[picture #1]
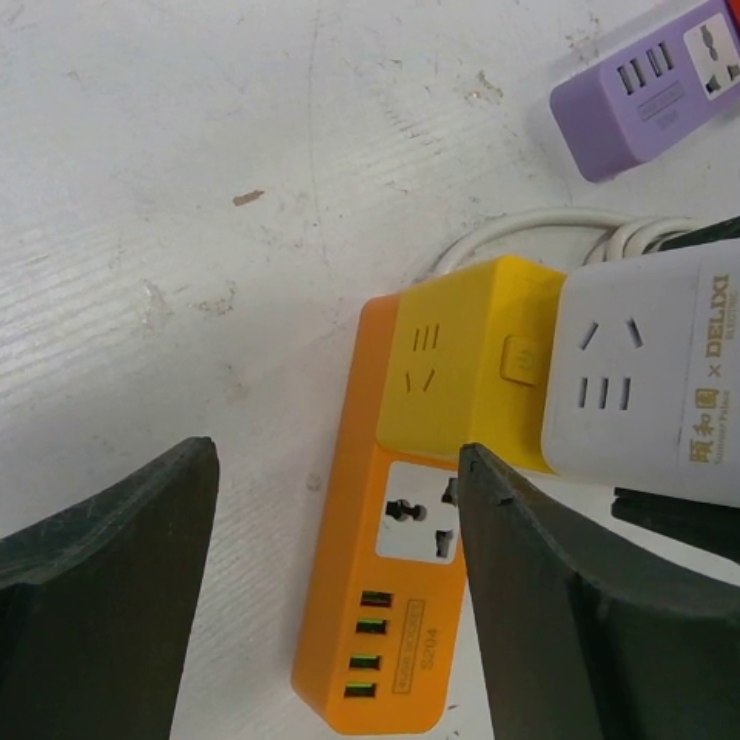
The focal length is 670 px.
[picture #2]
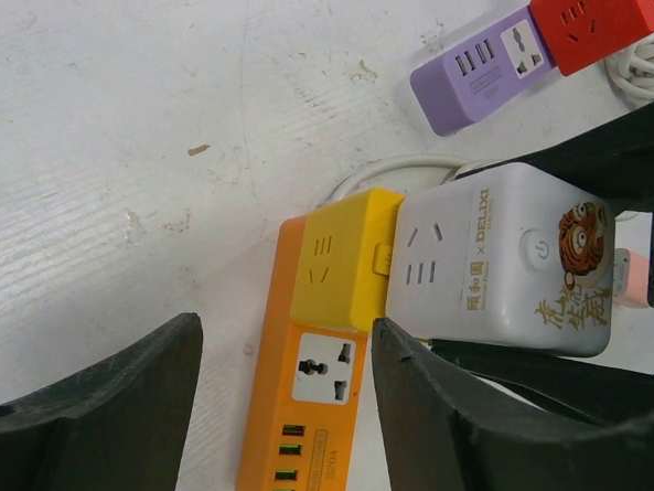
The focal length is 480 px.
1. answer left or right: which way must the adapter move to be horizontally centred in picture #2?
Left.
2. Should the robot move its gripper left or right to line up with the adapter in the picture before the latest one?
Right.
